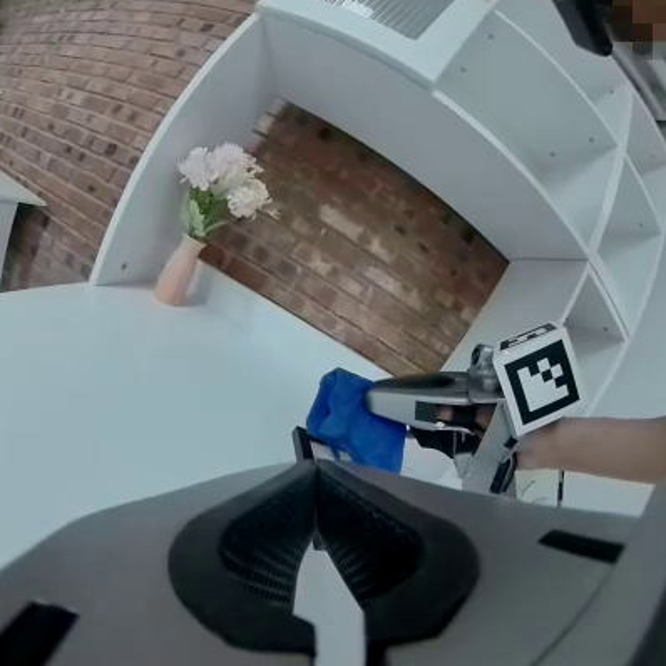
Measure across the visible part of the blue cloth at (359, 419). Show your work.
True span ≈ 9.8 cm
Endpoints: (314, 403), (403, 436)
Apparent span = √((403 - 314)² + (436 - 403)²) = 95 px
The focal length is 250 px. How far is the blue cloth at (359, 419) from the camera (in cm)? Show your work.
Distance from the camera = focal length × true span / apparent span = 250 × 9.8 / 95 = 25.8 cm
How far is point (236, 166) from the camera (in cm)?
33.4
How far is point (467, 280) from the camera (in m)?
0.636
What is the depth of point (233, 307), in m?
0.557
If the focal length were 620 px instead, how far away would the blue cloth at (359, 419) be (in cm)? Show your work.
Distance from the camera = focal length × true span / apparent span = 620 × 9.8 / 95 = 64.0 cm
